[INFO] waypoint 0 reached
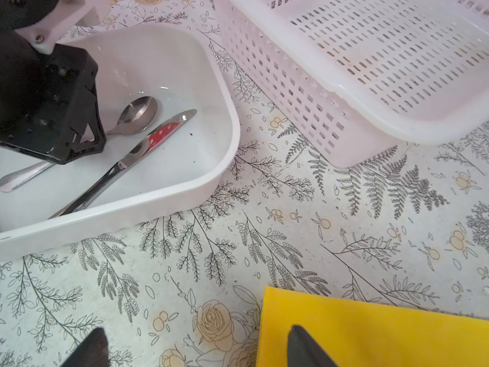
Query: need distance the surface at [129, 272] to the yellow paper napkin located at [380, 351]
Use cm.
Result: 19.4 centimetres
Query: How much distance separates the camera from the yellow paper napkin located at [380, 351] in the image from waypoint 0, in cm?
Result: 21.2 centimetres
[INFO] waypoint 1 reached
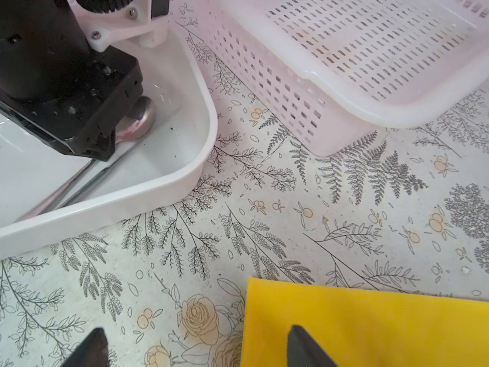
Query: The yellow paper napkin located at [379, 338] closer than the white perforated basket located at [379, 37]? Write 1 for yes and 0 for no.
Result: 1
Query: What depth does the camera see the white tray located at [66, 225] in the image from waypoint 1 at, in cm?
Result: 16.0 centimetres
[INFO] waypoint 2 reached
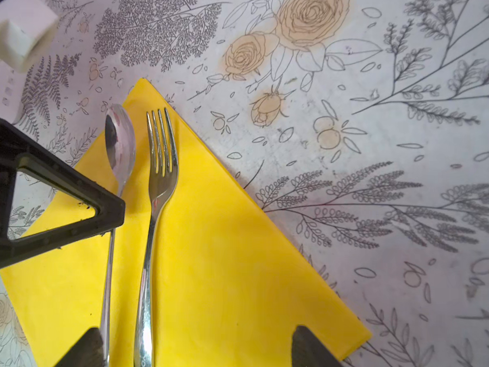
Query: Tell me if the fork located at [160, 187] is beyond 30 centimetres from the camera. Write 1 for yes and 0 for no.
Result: 0
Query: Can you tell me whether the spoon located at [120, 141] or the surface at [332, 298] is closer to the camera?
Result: The surface at [332, 298]
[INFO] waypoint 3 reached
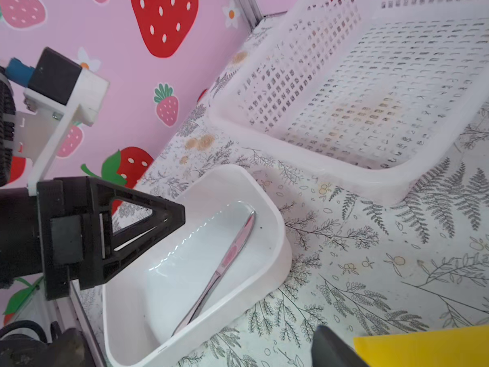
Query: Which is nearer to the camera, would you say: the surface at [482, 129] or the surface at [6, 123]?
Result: The surface at [6, 123]
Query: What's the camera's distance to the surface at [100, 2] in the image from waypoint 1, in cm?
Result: 14.0 centimetres
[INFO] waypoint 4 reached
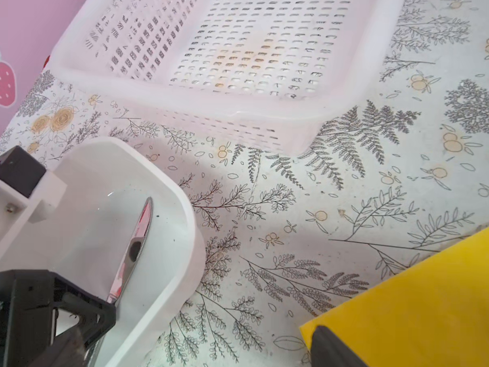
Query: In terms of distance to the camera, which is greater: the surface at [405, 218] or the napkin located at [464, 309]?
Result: The surface at [405, 218]
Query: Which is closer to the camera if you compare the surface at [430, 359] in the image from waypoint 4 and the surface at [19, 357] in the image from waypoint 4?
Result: The surface at [19, 357] in the image from waypoint 4
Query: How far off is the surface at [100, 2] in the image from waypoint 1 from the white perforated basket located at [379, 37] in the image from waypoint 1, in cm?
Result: 32.8 centimetres
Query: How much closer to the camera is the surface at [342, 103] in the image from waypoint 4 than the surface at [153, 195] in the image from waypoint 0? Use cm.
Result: 2.2 centimetres
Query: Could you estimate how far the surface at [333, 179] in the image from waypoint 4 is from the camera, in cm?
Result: 24.3 centimetres
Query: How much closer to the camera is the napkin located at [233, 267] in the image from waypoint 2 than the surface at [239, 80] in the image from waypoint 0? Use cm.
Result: 16.9 centimetres
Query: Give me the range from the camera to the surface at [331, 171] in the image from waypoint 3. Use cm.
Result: 23.8 centimetres
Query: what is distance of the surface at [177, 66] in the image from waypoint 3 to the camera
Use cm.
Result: 63.3 centimetres
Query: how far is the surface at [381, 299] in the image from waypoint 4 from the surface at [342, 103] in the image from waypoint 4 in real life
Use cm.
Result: 12.9 centimetres
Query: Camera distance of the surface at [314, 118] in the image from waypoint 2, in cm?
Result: 15.3 centimetres
